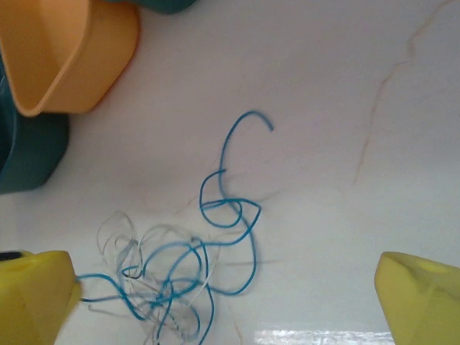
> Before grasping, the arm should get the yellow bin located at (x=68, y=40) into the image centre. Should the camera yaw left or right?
Left.
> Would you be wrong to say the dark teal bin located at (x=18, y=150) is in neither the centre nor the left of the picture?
Yes.
